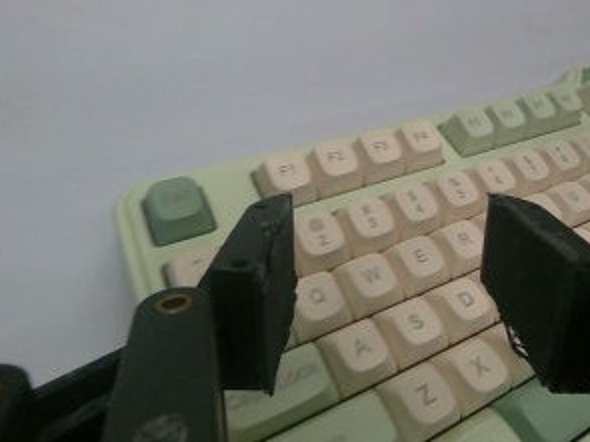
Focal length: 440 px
Operator: Please verify whether the lens is less than 500 millimeters from the surface at (39,157).
Robot: yes
Operator: In this picture, how far from the camera is the keyboard at (443,171), in mm?
Robot: 168 millimeters
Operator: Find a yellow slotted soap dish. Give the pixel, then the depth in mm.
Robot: This image doesn't seem to have a yellow slotted soap dish in it.
Operator: What's the straight distance from the surface at (127,153) over to the surface at (177,35), in mm?
Robot: 106 millimeters
